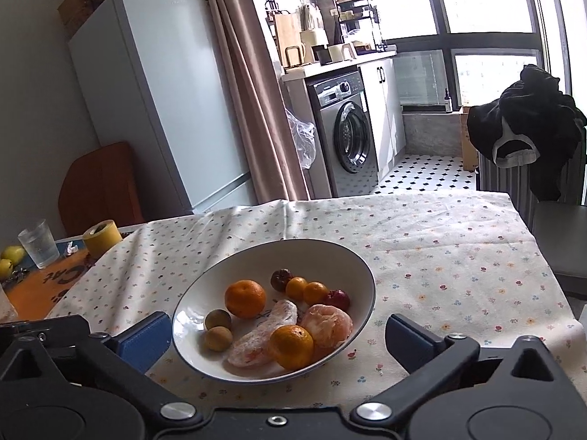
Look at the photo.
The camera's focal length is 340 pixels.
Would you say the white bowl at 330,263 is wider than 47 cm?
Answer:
no
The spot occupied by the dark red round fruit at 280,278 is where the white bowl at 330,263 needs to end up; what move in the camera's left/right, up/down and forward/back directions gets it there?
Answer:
left: 5.6 cm; down: 1.6 cm; forward: 0.3 cm
